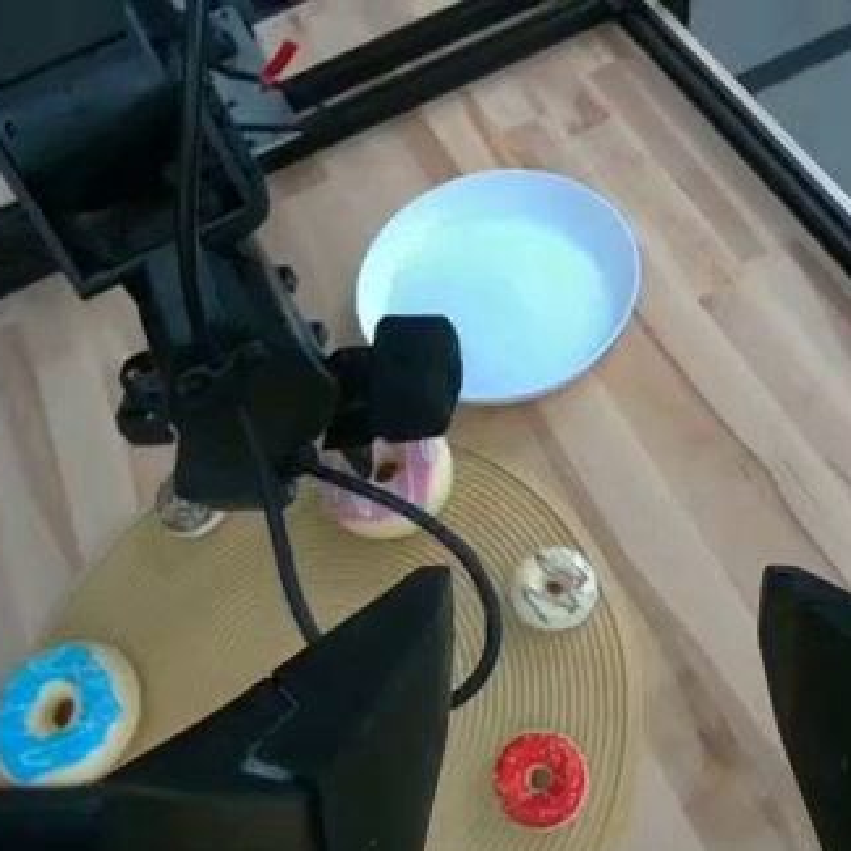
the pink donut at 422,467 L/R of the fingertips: left
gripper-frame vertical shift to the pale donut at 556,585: 18 cm down
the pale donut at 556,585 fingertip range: 39 cm
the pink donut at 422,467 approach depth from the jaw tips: 39 cm
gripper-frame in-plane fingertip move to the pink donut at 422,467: 8 cm to the left, then 12 cm down
